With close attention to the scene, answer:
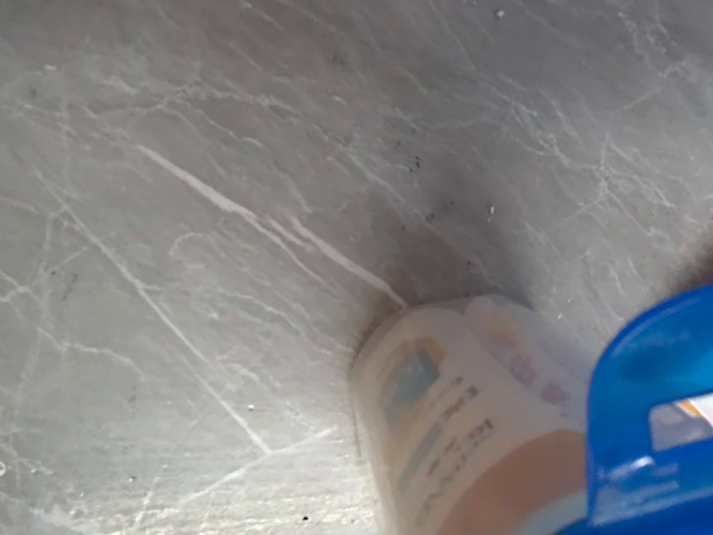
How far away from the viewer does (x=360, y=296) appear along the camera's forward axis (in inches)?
8.68

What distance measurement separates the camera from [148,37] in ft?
0.665

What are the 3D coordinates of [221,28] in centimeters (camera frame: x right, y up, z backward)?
(-3.1, 5.6, -20.4)

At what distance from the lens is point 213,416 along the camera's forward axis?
22.1 cm

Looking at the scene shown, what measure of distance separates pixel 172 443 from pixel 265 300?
0.155 feet

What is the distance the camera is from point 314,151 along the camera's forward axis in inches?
8.33

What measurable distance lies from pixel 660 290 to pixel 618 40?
0.078m

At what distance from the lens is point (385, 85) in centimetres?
21.1

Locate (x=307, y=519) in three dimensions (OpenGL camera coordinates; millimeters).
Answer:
(-14, -75, -231)

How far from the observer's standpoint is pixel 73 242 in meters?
0.209

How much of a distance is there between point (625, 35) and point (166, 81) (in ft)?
0.429

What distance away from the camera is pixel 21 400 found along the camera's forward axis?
0.704 feet

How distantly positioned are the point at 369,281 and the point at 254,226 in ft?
0.114

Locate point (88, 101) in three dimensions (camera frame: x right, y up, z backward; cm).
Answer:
(-6.2, 3.7, -20.4)

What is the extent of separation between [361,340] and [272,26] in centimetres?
8.4

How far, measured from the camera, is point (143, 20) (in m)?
0.202

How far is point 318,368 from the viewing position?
0.731 feet
